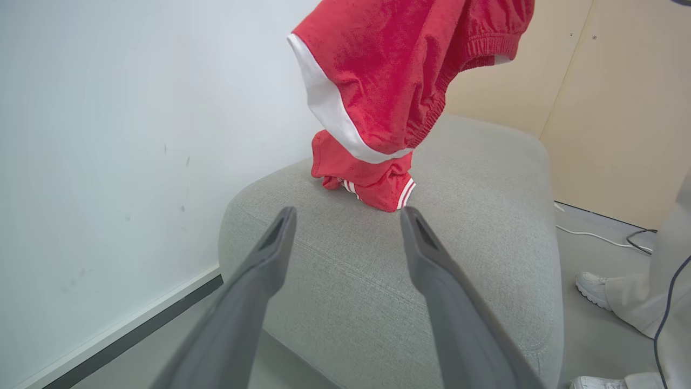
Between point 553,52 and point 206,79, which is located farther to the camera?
point 553,52

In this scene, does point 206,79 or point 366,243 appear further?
point 206,79

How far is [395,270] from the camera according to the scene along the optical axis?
13.36 inches

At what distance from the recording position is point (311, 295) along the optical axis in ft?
1.22

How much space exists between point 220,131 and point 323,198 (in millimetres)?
283

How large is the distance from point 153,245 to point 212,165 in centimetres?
19.4

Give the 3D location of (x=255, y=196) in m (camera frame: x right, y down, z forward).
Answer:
(-0.158, -0.015, 0.455)

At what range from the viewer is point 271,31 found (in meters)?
0.55

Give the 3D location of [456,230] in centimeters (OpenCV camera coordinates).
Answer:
(16.5, 3.9, 39.1)

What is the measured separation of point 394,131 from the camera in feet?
0.73

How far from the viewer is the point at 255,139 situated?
622 mm

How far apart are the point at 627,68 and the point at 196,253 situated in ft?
5.49

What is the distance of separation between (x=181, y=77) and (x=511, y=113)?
4.585ft

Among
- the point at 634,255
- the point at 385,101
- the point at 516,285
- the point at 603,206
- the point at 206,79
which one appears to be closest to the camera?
the point at 385,101

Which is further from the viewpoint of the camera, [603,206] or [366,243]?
[603,206]

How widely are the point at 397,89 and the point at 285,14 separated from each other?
1.676 ft

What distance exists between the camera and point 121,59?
0.37m

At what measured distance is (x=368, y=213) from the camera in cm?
41.4

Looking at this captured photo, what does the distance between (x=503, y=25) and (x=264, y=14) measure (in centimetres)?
49.4

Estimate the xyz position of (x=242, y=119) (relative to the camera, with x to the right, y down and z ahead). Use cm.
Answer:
(-23.0, -19.0, 57.5)

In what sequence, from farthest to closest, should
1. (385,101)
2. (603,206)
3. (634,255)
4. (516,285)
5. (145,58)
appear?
(603,206) → (634,255) → (145,58) → (516,285) → (385,101)

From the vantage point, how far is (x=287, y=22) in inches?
22.78

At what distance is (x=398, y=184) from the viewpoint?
17.15 inches
